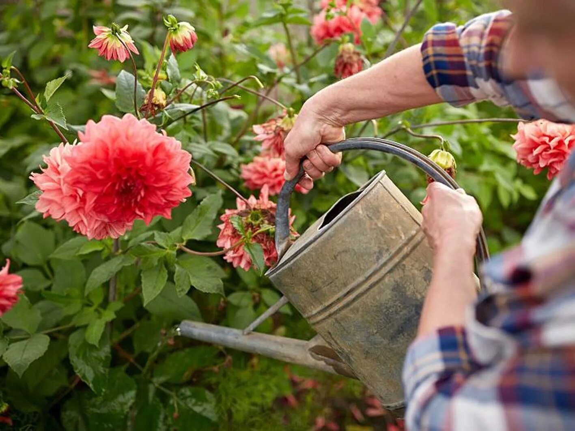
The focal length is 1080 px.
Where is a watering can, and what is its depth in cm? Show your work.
Position in the image: (350, 280)
Edge pixels: (302, 363), (424, 156)
Size in the image = √((424 - 302)² + (363 - 156)²) = 240 px
Real size ≈ 34.6 cm
Distance = focal length · real size / size in the image = 1080 · 34.6 / 240 = 155.7 cm
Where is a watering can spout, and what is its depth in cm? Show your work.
Position in the image: (270, 346)
Edge pixels: (178, 327), (352, 372)
Size in the image = √((352 - 178)² + (372 - 327)²) = 180 px
Real size ≈ 29.4 cm
Distance = focal length · real size / size in the image = 1080 · 29.4 / 180 = 176.4 cm
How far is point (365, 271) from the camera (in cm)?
153.8
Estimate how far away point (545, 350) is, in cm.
114.6
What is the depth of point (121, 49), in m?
1.669
